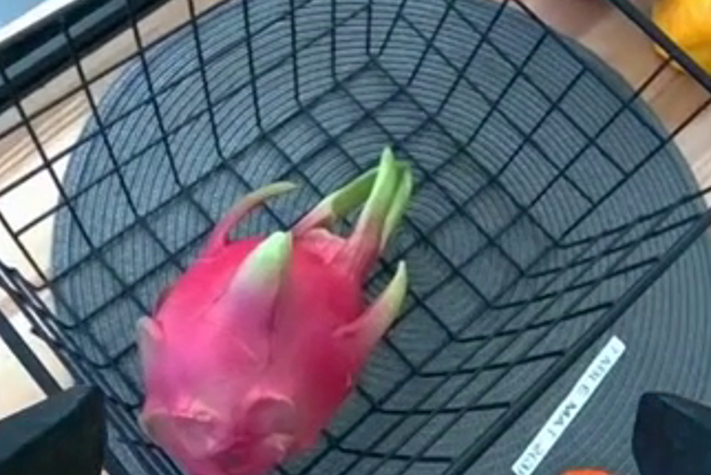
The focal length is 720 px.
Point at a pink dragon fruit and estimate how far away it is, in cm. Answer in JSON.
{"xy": [263, 330], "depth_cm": 27.5}
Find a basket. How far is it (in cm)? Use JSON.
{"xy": [363, 32], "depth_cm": 43.6}
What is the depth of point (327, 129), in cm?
41.2
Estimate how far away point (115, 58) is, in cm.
41.2
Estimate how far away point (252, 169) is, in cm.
39.9
